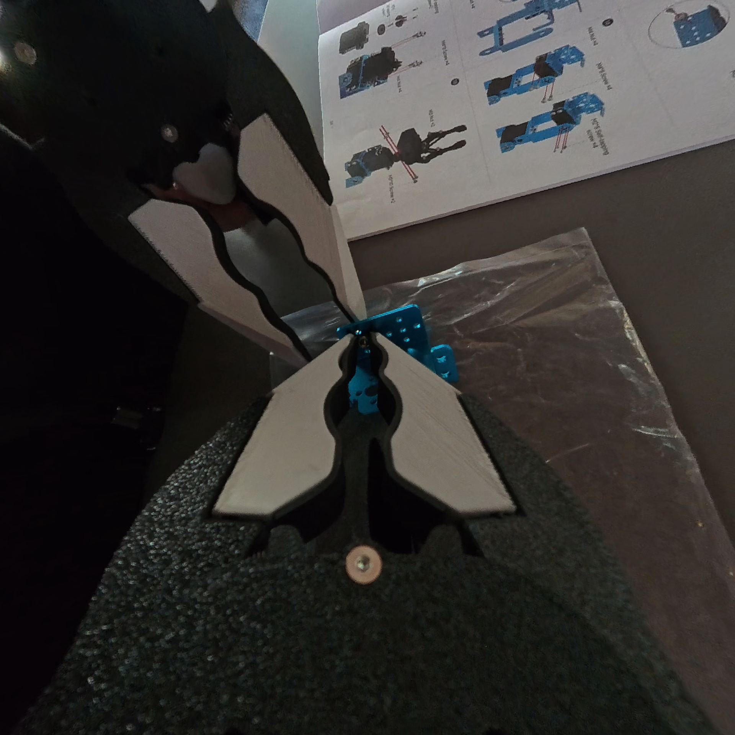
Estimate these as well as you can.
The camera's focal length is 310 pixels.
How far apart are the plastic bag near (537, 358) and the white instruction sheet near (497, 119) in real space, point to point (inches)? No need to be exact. About 6 in
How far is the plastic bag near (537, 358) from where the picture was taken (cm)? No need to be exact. About 14 cm
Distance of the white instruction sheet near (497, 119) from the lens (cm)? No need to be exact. About 18 cm
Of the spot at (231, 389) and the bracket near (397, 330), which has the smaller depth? The bracket near (397, 330)
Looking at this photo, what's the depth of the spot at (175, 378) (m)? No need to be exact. About 0.21 m
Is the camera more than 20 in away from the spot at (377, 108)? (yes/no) No
